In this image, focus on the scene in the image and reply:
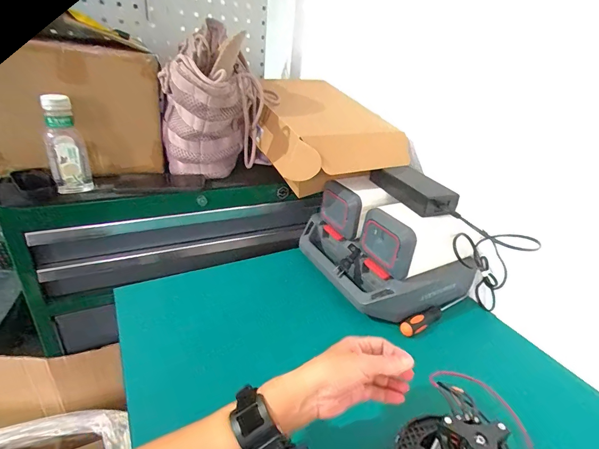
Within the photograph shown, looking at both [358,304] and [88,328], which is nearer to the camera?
[358,304]

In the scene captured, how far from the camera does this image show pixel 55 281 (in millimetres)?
629

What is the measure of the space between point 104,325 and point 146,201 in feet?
0.926

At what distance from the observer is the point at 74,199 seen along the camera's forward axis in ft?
1.965

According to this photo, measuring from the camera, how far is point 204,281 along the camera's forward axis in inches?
26.15

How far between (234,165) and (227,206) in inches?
3.86

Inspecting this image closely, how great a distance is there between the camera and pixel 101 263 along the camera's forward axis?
0.654m

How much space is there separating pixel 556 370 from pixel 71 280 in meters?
0.843

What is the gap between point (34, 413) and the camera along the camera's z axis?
0.739 meters

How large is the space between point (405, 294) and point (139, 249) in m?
0.507

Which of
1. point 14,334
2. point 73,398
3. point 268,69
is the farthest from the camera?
point 268,69

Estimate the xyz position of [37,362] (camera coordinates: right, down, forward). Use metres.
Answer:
(-0.523, 0.275, 0.684)

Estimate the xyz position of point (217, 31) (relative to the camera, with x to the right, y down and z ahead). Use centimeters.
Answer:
(-18.1, -42.7, 75.6)

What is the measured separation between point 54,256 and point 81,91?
0.296 m

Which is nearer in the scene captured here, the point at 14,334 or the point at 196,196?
the point at 196,196

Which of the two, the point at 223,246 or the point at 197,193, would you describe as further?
the point at 223,246

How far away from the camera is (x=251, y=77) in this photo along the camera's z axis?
2.120ft

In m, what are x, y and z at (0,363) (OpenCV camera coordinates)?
(-0.590, 0.273, 0.675)

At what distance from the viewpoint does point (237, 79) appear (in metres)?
0.626

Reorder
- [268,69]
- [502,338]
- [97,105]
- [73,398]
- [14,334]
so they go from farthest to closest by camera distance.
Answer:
[268,69], [14,334], [73,398], [97,105], [502,338]

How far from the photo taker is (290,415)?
0.329 metres

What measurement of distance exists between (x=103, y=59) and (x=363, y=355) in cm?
62.8

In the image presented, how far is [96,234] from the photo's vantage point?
623 mm
